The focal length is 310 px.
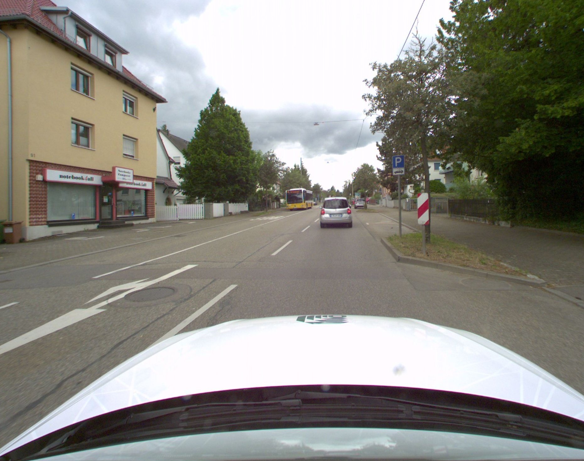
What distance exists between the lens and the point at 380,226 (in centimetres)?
1546

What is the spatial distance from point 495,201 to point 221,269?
38.5 ft

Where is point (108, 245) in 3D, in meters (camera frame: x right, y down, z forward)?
(-6.71, 0.49, 12.03)

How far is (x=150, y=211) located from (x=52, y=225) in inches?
298

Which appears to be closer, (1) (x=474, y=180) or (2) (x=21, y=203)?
(2) (x=21, y=203)

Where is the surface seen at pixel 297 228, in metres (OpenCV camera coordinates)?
(0.32, -0.15, 15.48)

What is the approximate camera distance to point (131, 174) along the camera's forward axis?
19.1 meters

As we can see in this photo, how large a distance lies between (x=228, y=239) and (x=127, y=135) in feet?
41.3

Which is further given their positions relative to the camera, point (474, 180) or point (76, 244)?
point (474, 180)

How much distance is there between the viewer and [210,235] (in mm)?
14099

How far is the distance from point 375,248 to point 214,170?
27300mm

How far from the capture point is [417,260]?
6.84 m

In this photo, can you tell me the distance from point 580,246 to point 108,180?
20593mm

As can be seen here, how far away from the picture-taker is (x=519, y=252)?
6945 mm

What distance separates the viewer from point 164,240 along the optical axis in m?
13.6

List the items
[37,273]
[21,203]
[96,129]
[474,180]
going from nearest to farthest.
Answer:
[37,273], [21,203], [96,129], [474,180]

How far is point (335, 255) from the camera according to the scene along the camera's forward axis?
813 centimetres

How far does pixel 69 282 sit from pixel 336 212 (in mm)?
10600

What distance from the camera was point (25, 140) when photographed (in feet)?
45.8

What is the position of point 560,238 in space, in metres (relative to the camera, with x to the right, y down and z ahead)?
(7.79, 0.24, 8.28)

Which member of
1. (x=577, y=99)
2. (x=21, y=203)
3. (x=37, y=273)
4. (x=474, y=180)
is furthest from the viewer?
(x=474, y=180)

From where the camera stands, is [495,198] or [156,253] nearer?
[156,253]

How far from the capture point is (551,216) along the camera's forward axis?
11.0 meters
